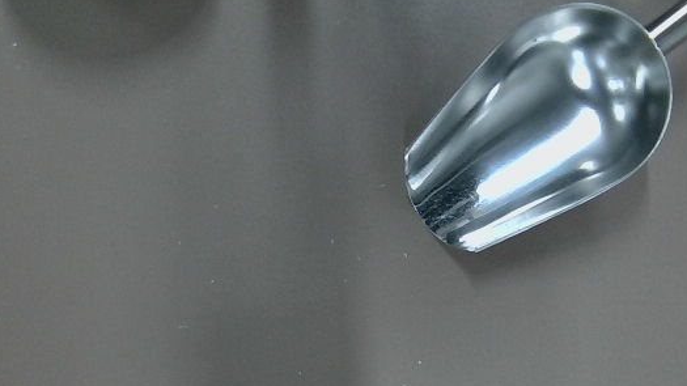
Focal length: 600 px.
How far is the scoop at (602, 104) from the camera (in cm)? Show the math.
Real span ≈ 9.6 cm
Edge pixels: (524, 25), (652, 154)
Apparent span = √((652 − 524)² + (154 − 25)²) = 182 px
Distance from the camera = focal length × real span / apparent span = 600 × 9.6 / 182 = 31.6 cm
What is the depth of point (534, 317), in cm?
35.0
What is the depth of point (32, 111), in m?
0.363
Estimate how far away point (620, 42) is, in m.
0.314
